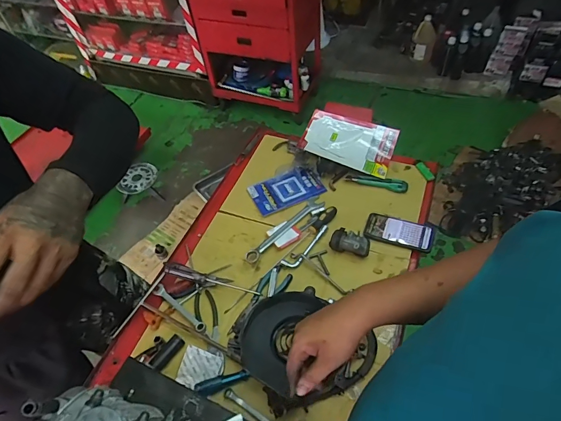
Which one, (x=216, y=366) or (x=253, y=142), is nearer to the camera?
(x=216, y=366)

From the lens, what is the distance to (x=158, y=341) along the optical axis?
31.96 inches

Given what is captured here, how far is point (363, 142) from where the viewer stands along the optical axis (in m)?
1.096

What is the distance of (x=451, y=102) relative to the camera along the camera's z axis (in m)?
2.463

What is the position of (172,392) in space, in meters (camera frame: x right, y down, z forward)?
(-0.175, 0.296, 0.611)

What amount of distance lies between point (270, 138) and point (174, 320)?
64.3 cm

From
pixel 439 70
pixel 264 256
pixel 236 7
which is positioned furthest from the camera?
pixel 439 70

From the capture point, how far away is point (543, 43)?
7.558 feet

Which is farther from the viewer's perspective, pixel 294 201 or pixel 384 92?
pixel 384 92

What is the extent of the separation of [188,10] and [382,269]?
5.981 feet

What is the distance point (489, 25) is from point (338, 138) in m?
1.840

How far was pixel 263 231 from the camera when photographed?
3.305ft

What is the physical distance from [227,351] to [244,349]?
0.258 feet

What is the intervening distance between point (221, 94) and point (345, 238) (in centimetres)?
175.5

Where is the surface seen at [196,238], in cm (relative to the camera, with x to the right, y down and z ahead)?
(-22.5, 7.6, 101.0)

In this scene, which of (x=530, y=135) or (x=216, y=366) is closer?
(x=216, y=366)

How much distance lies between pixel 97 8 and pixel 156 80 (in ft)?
1.726

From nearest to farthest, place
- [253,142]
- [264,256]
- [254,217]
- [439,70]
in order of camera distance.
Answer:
[264,256], [254,217], [253,142], [439,70]

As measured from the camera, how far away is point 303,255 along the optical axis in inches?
36.80

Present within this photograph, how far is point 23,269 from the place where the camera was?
37.8 cm

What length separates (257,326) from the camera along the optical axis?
0.785 m

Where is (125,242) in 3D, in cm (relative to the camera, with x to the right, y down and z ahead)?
(-80.7, 16.8, 194.7)

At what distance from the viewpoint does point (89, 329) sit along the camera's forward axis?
798 millimetres
